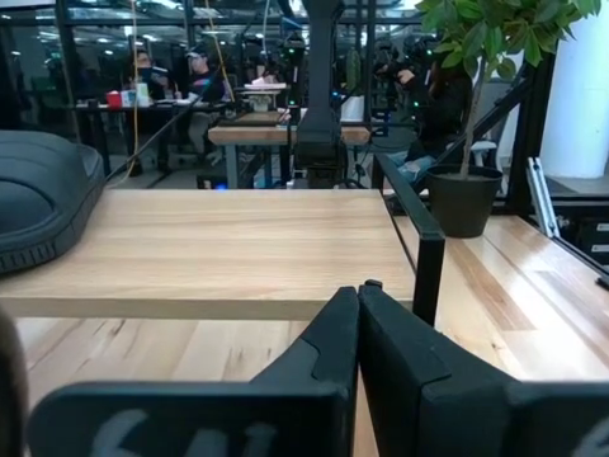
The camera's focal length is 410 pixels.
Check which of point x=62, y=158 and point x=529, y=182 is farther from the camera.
point x=529, y=182
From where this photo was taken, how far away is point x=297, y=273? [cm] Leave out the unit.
22
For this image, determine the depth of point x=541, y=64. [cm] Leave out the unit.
63
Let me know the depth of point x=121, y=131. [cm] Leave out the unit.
329
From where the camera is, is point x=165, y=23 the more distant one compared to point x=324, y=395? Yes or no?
Yes.
